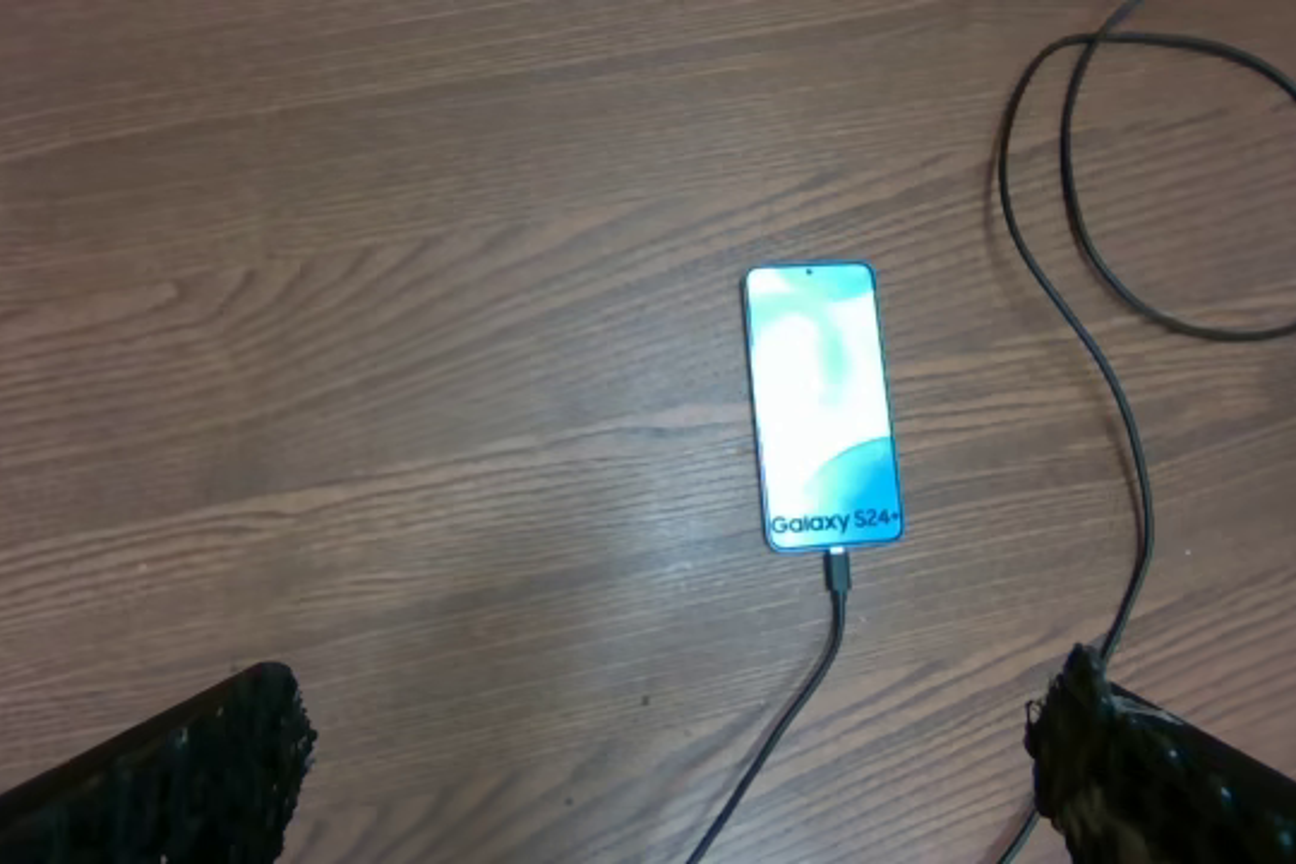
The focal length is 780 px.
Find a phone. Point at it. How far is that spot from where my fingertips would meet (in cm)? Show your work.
Where the fingertips would meet: at (678, 709), depth ~ 9.5 cm
Phone: at (831, 490), depth ~ 42.0 cm
Ahead = object depth - fingertip depth = 42.0 - 9.5 = 32.5 cm
Right of the fingertips ~ 7.9 cm
Down from the fingertips ~ -0.3 cm
Straight-line distance = sqrt(ahead**2 + right**2 + down**2) = sqrt(32.5**2 + 7.9**2 + (-0.3)**2) = 33.4 cm
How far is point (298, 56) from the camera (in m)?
0.44
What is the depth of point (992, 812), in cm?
41.0
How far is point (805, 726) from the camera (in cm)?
40.7
